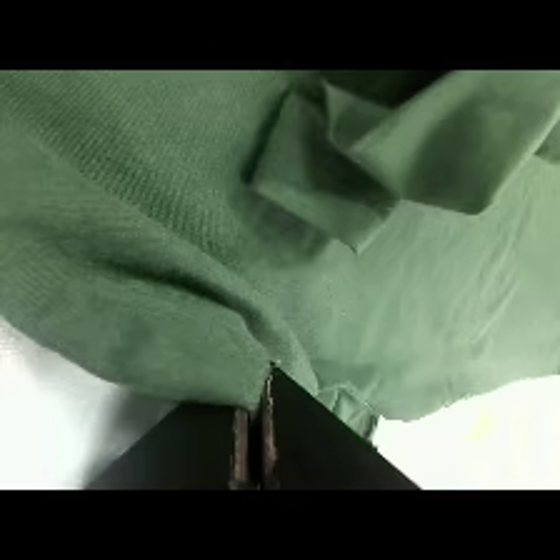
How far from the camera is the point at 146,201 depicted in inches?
6.11

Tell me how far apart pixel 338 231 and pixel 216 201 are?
44 mm

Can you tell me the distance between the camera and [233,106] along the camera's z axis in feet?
0.542

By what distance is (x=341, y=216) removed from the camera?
19.4 centimetres

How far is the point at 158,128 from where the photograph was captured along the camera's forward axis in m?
0.152

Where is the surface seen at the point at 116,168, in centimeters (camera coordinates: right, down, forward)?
(-3.6, -3.0, 14.7)

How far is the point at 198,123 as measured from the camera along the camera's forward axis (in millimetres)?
161

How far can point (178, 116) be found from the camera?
15.6cm

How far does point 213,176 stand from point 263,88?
28 millimetres

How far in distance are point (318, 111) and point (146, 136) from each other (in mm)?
57

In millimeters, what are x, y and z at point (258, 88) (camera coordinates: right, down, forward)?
(-1, -56, 167)

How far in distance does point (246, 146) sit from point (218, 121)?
0.013 metres

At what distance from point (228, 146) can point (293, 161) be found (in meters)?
0.023

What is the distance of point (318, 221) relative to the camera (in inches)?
7.56

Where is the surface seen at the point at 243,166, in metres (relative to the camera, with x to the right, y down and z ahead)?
(-0.005, -0.036, 0.177)

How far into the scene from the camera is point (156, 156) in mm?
154

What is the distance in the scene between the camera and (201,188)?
0.168 m
